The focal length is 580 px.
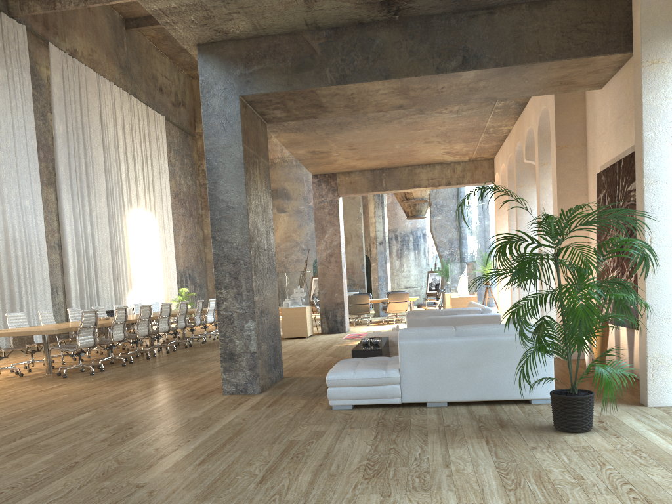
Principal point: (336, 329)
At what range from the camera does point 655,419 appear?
4.37 m

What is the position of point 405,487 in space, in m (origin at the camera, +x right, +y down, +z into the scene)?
(0.39, 0.89, 3.25)

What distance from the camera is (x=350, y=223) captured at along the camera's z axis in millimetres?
20752

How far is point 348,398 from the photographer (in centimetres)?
536

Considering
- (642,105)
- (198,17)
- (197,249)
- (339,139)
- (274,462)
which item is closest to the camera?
(274,462)

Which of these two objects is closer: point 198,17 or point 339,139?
point 198,17

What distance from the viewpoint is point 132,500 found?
330cm

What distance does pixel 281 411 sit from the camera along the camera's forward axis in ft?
18.0

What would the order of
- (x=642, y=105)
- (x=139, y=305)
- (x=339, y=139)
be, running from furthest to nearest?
(x=139, y=305) > (x=339, y=139) > (x=642, y=105)

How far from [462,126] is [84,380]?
24.8ft

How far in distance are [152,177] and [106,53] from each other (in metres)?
4.57

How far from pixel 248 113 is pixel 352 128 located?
3791mm

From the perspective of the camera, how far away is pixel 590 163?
7.27m

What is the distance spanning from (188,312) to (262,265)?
705 centimetres

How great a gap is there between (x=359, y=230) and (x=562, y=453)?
17.6 metres

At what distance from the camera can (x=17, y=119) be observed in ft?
49.7

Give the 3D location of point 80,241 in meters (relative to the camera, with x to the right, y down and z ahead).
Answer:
(-7.82, -2.72, 17.65)

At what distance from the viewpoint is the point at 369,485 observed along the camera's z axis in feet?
10.9

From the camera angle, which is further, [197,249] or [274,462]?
[197,249]

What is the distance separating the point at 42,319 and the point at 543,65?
9373mm

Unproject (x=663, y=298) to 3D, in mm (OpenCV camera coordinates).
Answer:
(2674, -259, 4705)

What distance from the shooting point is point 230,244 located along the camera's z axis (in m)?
6.39

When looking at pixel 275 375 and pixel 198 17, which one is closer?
pixel 198 17
